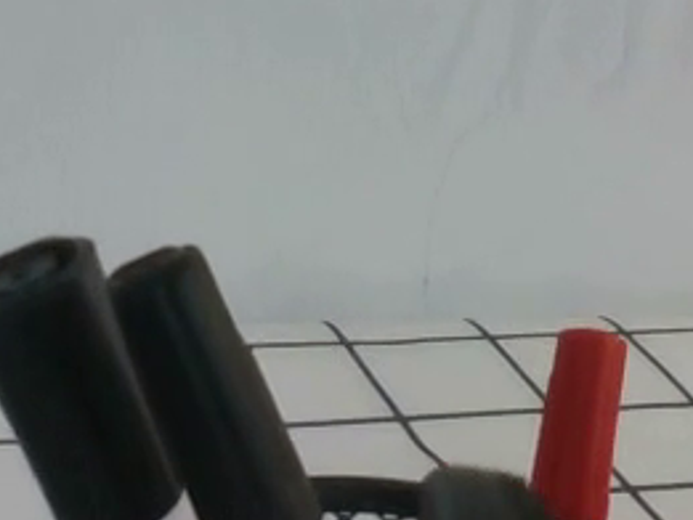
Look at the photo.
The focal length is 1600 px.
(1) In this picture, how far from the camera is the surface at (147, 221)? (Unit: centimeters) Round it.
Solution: 47 cm
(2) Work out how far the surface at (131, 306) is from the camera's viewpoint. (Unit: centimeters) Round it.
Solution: 19 cm
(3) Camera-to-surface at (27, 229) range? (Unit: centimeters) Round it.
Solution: 46 cm
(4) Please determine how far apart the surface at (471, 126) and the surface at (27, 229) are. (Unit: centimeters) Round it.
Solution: 14 cm
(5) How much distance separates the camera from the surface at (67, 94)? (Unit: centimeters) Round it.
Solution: 44 cm
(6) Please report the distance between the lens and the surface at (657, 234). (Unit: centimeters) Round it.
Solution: 53 cm
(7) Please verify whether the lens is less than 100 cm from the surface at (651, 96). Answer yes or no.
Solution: yes
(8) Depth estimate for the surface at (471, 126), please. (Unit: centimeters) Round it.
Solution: 49 cm
